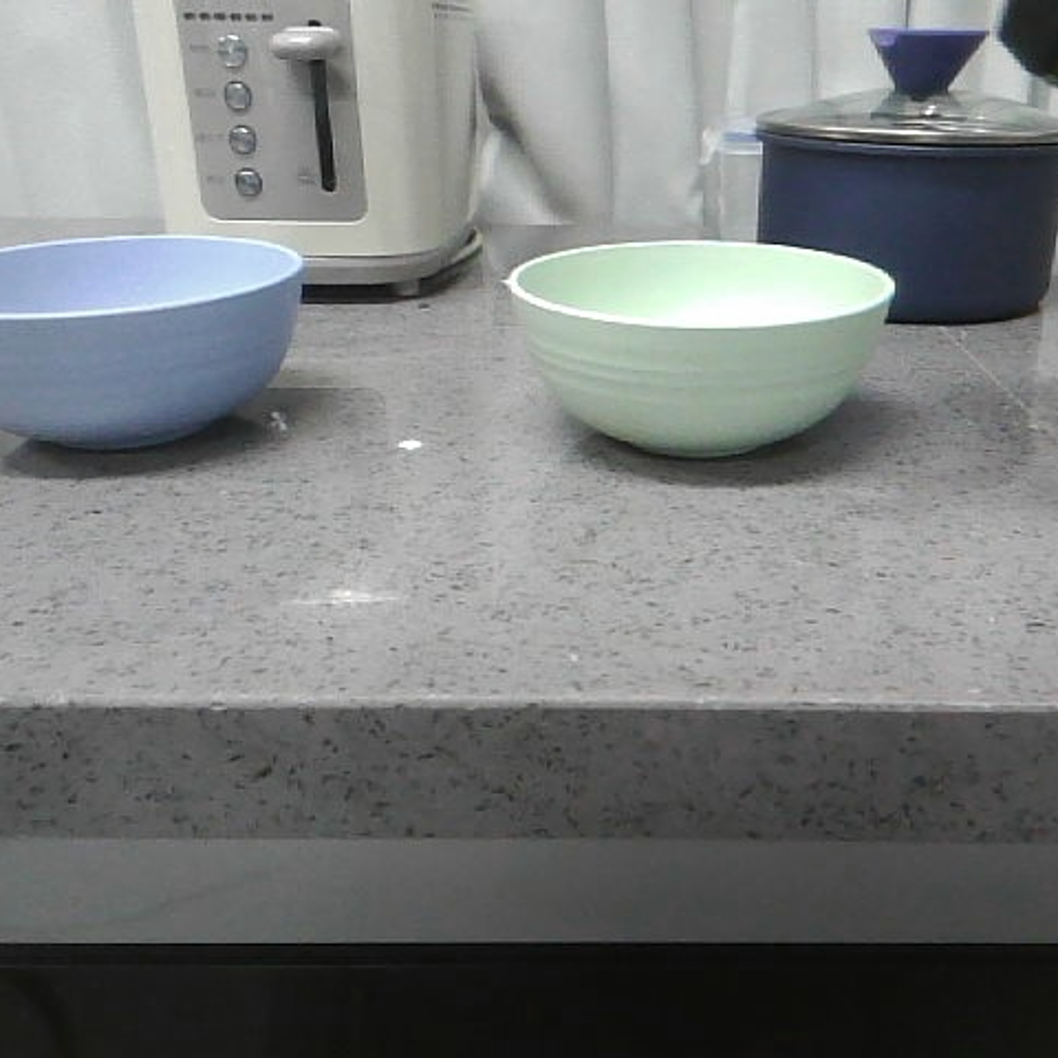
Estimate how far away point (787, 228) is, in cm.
56.1
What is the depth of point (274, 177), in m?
0.55
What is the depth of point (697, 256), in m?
0.44
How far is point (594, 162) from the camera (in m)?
0.85
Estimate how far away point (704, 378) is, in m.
0.33
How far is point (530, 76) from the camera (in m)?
0.82
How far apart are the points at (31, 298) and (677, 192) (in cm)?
50.3
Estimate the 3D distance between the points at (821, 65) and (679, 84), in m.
0.10
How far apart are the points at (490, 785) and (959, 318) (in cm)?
39.0
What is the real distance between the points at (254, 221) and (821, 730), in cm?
44.4
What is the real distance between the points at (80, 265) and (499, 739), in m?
0.31
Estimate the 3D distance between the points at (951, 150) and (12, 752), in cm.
45.3
